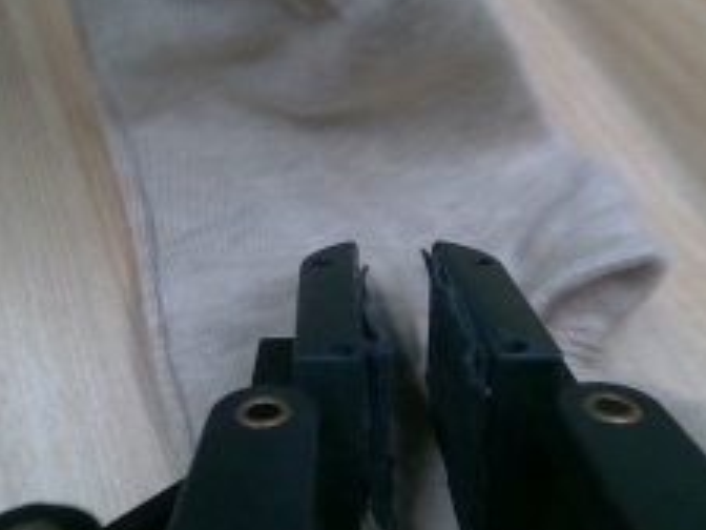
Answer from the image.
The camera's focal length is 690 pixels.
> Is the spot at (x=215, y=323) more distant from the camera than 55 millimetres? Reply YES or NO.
YES.
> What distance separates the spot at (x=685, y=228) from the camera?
138 millimetres.
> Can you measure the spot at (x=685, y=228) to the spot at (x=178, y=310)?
100 millimetres.
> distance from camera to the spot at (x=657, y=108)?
154 millimetres.
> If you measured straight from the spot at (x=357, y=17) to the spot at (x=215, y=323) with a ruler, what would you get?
52 millimetres.
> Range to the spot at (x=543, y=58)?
160 millimetres.
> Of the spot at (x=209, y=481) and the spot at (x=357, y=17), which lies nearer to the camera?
The spot at (x=209, y=481).
